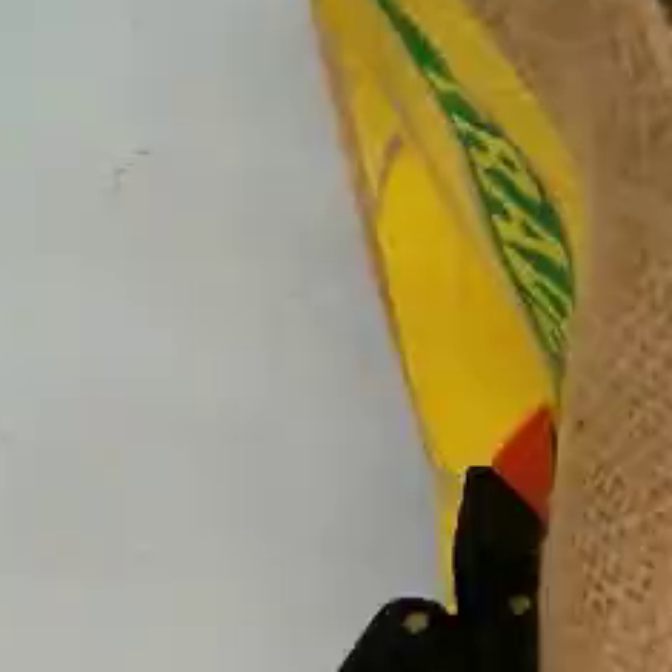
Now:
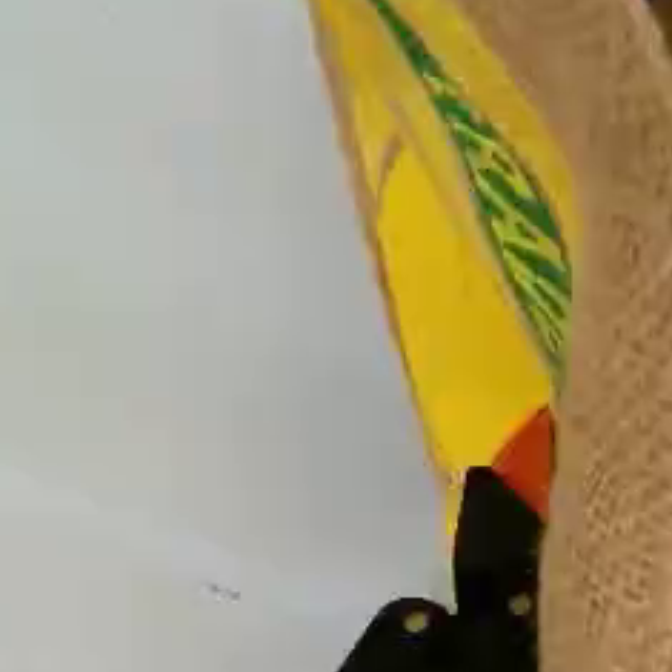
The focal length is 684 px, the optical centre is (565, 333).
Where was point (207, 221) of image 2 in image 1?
[258, 416]
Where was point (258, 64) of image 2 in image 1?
[310, 219]
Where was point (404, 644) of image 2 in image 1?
on the gripper
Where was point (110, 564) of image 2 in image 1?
out of view
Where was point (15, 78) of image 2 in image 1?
[6, 266]
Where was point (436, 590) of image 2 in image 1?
out of view
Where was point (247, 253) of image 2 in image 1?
[311, 450]
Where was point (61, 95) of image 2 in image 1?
[64, 281]
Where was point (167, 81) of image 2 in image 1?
[195, 251]
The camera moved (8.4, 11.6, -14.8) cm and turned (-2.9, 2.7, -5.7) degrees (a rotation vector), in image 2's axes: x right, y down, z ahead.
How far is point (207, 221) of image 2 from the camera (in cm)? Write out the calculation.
Same point in image 1: (258, 416)
Lens distortion: small
Without the rotation = (258, 416) rotated by (2.9, -2.7, 5.7) degrees = (215, 350)
Shift in y = 350 − 221 = 129 px
Pixels from centre = 350 − 333 = 17 px
Depth = (focal length × move down − pixels from centre × move ahead) / shift = (684 × 11.6 − 17 × (-14.8)) / 129 = (7934.4 − (-251.6)) / 129 = 8186 / 129 = 63.5 cm
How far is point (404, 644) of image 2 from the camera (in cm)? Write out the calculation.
Same point in image 1: it moves with the camera, so can't triangulate
Depth ≈ 12.1 cm
